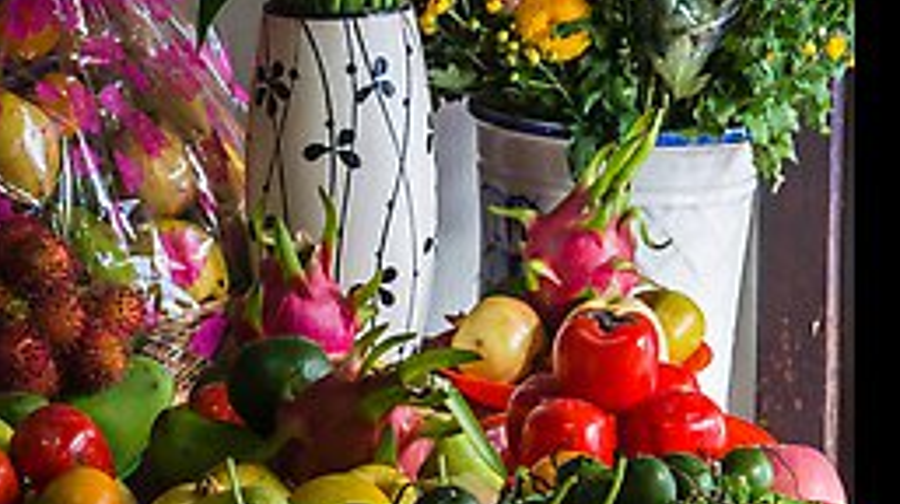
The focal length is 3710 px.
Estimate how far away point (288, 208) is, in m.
2.360
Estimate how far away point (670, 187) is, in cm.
263.7
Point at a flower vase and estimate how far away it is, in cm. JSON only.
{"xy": [351, 148], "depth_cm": 234.0}
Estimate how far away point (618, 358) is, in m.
2.070
